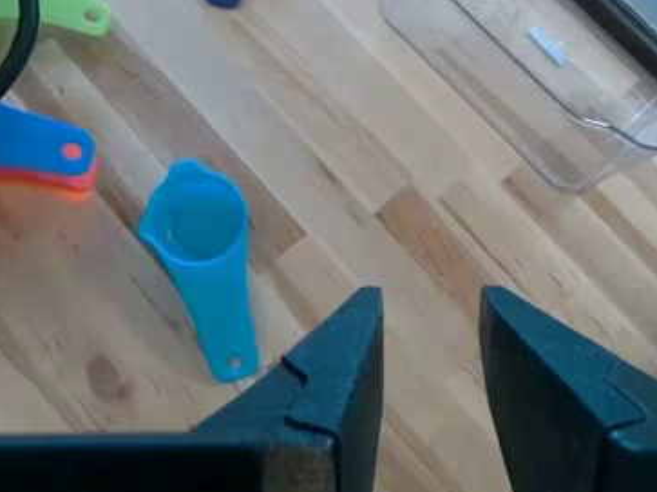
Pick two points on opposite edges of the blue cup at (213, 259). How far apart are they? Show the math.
True size ≈ 11.8 cm
Edge pixels: (168, 173), (256, 341)
Apparent size = √((256 − 168)² + (341 − 173)²) = 190 px
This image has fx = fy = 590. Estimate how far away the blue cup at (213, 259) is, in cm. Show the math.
Depth = focal length × true size / apparent size = 590 × 11.8 / 190 = 36.6 cm
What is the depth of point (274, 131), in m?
0.427
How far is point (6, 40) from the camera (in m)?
0.412
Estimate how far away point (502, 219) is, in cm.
43.5
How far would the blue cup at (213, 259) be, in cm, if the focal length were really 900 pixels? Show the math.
Depth = focal length × true size / apparent size = 900 × 11.8 / 190 = 55.9 cm
